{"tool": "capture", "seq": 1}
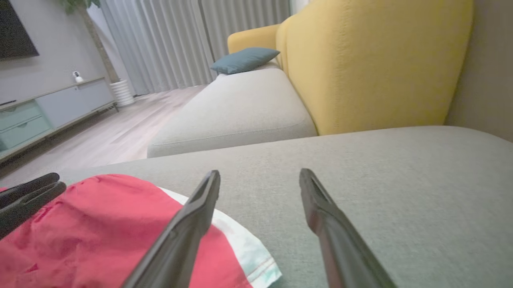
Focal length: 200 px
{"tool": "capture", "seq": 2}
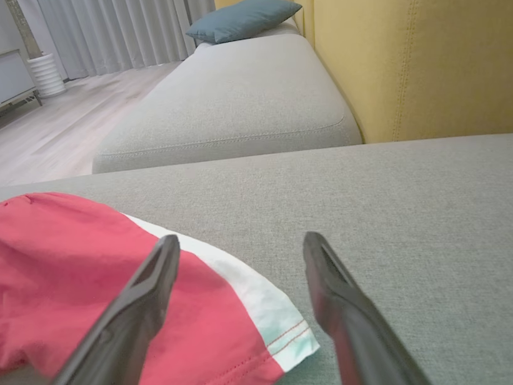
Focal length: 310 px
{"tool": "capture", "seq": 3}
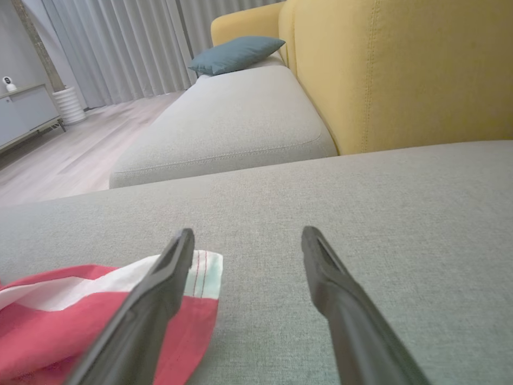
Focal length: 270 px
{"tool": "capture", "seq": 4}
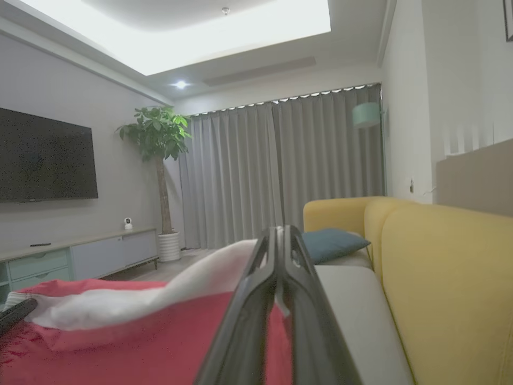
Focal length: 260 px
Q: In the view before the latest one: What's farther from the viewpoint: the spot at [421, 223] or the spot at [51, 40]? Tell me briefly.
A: The more distant is the spot at [51, 40].
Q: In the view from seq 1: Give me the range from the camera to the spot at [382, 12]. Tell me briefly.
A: Depth: 37.3 centimetres.
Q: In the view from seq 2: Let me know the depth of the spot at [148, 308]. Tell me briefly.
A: Around 7.5 centimetres.
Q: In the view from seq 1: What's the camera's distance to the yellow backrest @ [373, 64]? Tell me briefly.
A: Its depth is about 42.0 centimetres.
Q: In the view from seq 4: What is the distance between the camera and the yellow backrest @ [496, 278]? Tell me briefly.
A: 31.6 centimetres from the camera.
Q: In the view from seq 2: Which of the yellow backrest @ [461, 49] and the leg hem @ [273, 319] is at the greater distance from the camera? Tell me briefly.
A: The yellow backrest is the farther one.
